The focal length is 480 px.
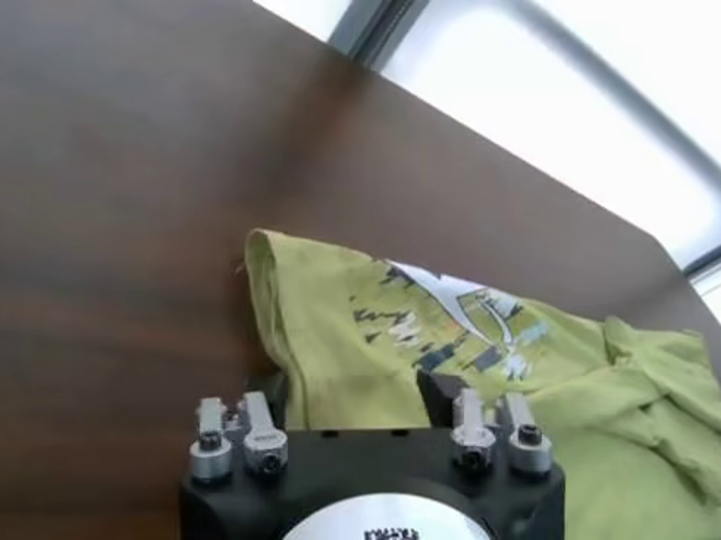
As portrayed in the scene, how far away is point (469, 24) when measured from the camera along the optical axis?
0.634 metres

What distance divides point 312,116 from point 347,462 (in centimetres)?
32.4

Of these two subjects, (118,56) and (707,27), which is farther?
(707,27)

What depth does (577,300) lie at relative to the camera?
53.4cm

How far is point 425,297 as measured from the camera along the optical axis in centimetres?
35.2

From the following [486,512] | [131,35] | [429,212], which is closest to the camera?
[486,512]

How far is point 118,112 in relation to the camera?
28.8 centimetres

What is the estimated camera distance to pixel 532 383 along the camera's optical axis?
1.199 feet

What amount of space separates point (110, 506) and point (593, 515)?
0.289 m

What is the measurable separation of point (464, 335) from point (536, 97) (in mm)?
516

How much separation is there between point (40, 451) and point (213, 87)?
273 millimetres

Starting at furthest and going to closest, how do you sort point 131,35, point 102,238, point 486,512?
point 131,35 > point 102,238 > point 486,512

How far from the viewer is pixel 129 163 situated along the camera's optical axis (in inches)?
10.76

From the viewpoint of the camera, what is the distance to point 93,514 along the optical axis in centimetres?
17.8

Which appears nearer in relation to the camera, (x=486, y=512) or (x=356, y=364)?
(x=486, y=512)

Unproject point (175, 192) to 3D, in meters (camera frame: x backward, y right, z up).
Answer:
(-0.282, -0.110, 0.046)

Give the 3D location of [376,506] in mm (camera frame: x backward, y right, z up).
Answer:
(-132, 4, -65)

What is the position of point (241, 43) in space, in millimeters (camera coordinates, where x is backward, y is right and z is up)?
(-411, -103, 195)

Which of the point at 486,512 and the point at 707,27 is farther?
the point at 707,27

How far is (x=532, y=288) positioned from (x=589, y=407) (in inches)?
6.15

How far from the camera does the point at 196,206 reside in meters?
0.286

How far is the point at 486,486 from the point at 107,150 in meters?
0.257

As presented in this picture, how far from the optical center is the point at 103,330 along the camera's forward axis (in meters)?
0.215
